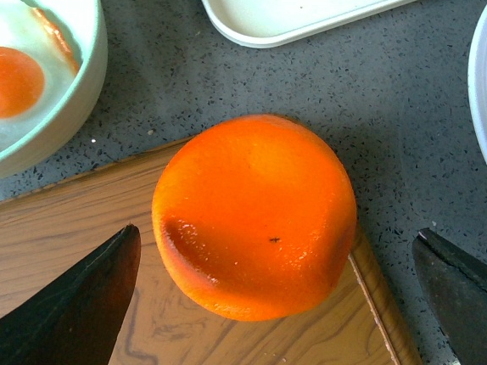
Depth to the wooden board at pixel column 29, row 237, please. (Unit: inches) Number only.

6.1

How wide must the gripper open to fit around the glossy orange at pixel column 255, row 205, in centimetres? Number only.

6.6

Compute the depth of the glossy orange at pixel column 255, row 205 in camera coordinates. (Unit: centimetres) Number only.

10.4

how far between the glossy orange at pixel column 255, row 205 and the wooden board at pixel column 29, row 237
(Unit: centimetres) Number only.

11.7

